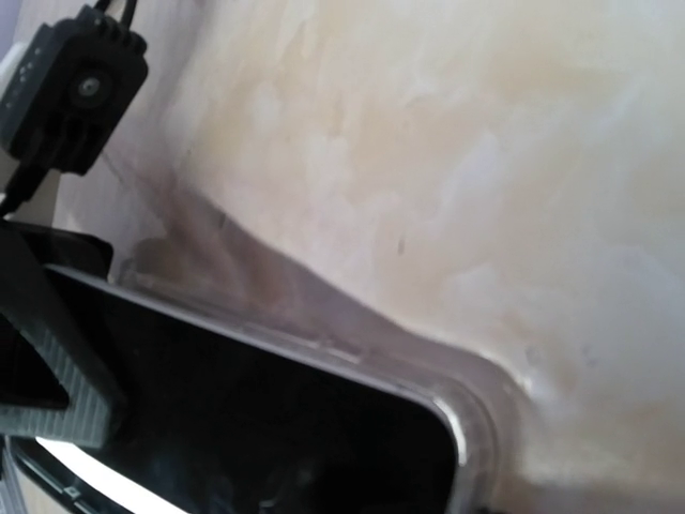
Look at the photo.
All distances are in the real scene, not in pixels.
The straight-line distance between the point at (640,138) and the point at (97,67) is 6 in.
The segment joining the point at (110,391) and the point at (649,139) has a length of 5 in.
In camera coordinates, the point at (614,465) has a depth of 3 in.
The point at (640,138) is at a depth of 3 in.
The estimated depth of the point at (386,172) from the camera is 5 in.
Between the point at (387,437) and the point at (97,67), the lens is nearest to the point at (387,437).
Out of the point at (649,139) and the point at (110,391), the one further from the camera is the point at (110,391).
